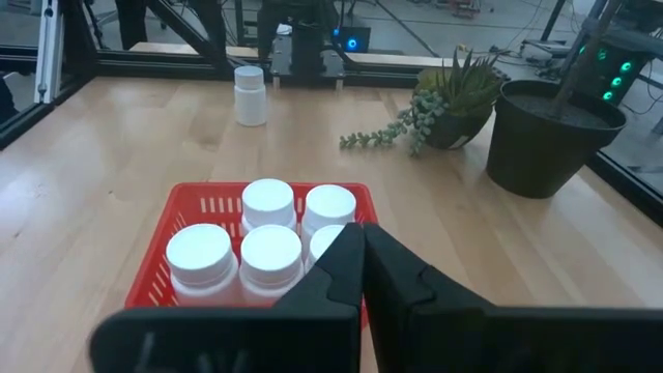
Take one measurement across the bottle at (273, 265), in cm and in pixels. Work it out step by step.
Real size: about 3.7 cm
Edges: (240, 265), (303, 265)
Size in pixels = 303 - 240 = 63 px
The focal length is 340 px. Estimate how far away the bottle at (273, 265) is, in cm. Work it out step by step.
Distance = focal length * real size / size in pixels = 340 * 3.7 / 63 = 20.0 cm
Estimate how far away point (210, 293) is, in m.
0.197
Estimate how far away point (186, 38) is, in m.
0.529
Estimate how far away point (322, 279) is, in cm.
6.7
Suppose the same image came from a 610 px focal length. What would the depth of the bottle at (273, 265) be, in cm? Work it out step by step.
Distance = focal length * real size / size in pixels = 610 * 3.7 / 63 = 35.8 cm
